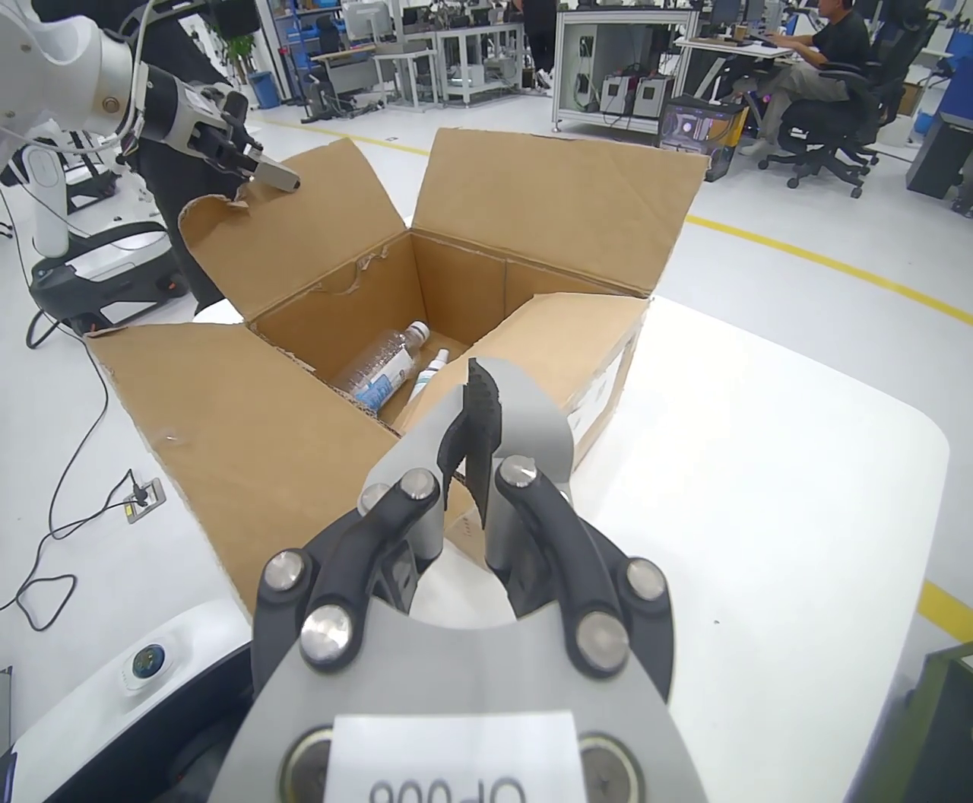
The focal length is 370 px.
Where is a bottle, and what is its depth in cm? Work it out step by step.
Location: (386, 363)
Opposite edges: (371, 345), (406, 379)
Size in the image = √((406 − 371)² + (379 − 345)²) = 49 px
Real size ≈ 6.4 cm
Depth = focal length × real size ÷ size in the image = 370 × 6.4 ÷ 49 = 48.3 cm
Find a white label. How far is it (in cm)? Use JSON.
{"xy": [491, 756], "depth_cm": 4.6}
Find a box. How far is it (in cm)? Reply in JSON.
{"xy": [495, 233], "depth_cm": 39.5}
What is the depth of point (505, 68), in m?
4.390
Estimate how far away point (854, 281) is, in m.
1.508
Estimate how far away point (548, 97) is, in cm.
418.1
